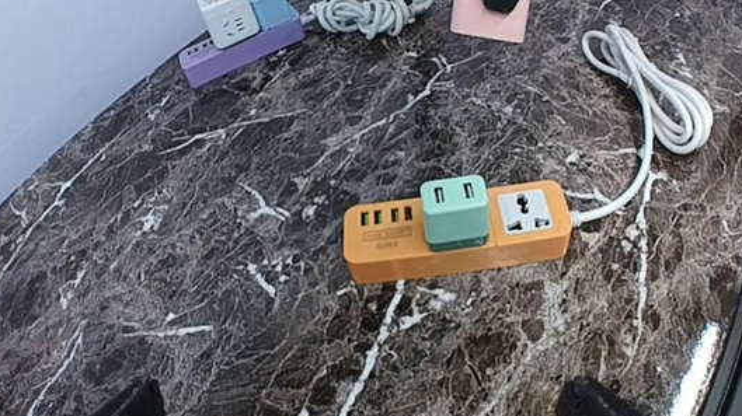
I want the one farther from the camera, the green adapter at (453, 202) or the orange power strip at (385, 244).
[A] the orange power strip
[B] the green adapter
A
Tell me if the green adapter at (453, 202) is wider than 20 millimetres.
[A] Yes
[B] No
A
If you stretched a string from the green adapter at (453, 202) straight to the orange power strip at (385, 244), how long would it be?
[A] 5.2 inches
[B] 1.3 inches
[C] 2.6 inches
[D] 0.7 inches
C
